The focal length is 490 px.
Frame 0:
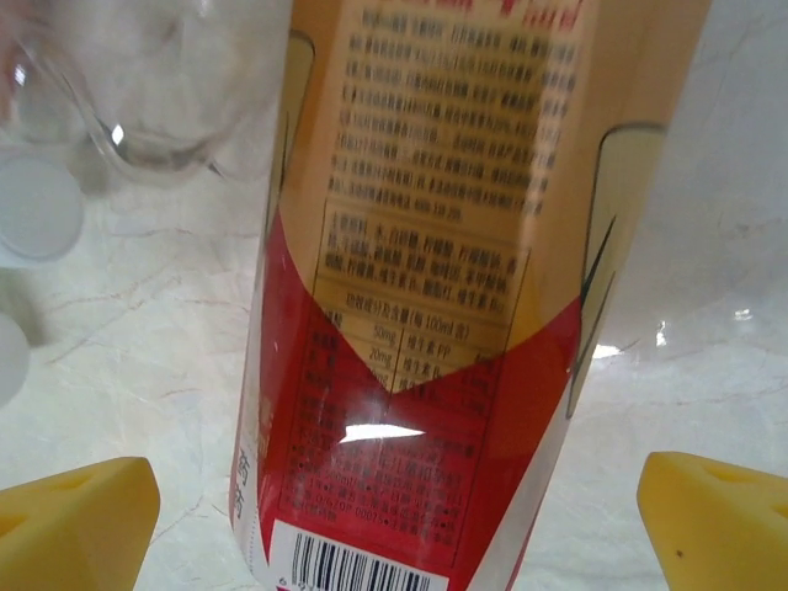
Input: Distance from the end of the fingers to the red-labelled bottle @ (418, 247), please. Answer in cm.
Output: Around 4.8 centimetres
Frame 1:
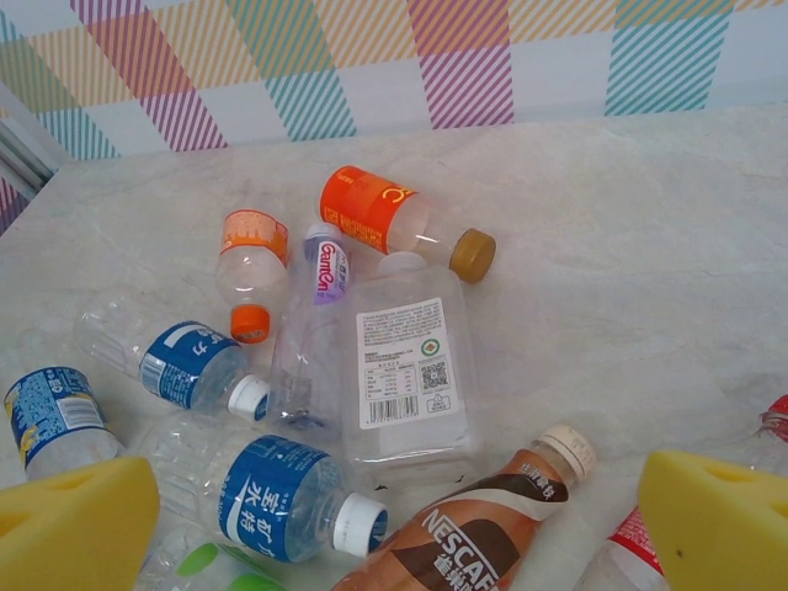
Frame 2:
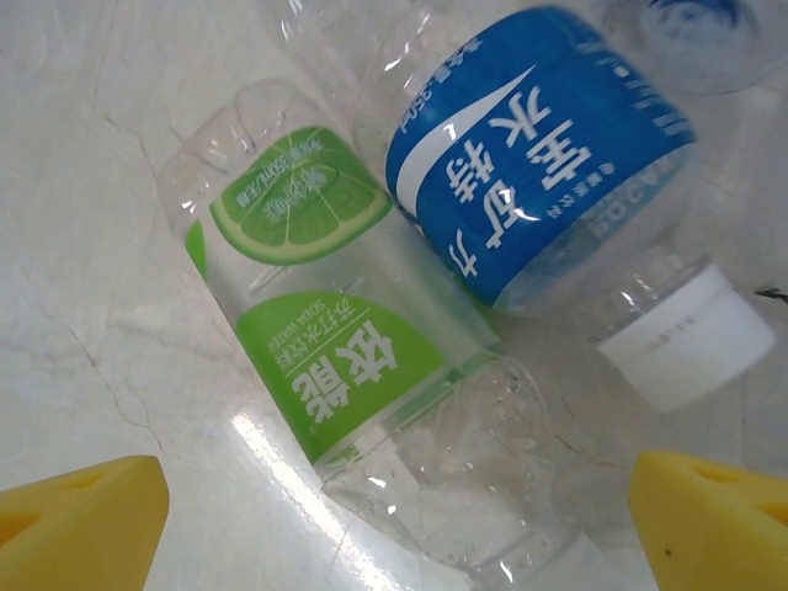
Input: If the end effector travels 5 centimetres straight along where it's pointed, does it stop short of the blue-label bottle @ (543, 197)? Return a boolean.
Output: False
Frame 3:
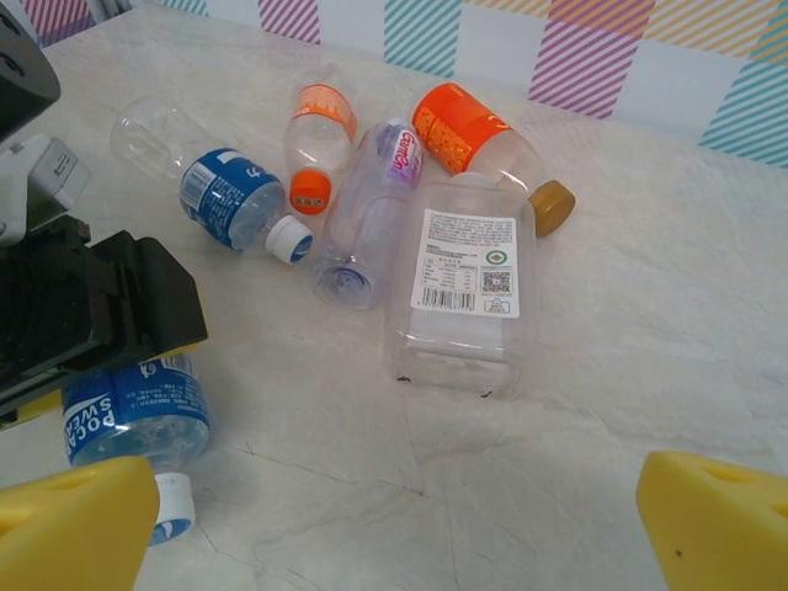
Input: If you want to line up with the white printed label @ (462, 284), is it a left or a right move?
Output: Right
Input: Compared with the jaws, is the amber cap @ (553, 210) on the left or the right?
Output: Right
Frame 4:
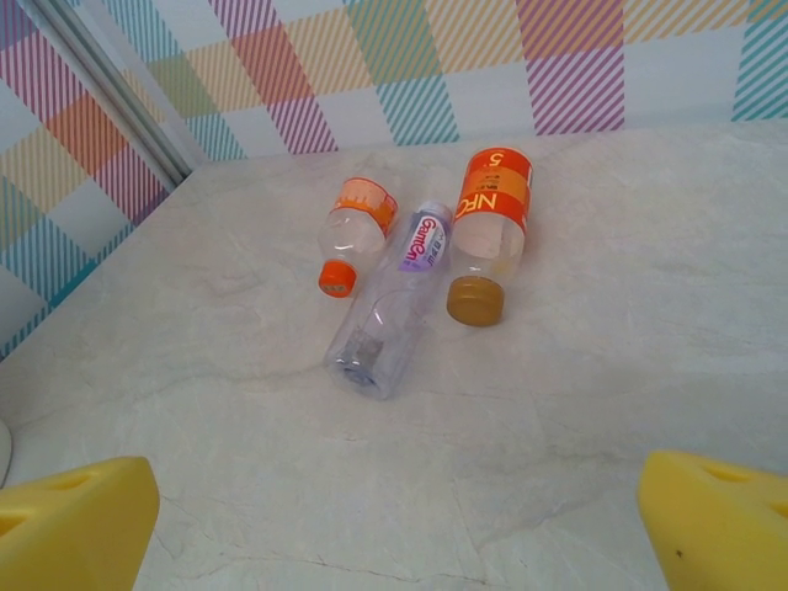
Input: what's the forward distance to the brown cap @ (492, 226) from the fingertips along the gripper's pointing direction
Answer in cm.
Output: Around 29.3 centimetres
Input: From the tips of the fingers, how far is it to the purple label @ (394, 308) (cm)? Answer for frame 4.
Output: Around 25.7 centimetres
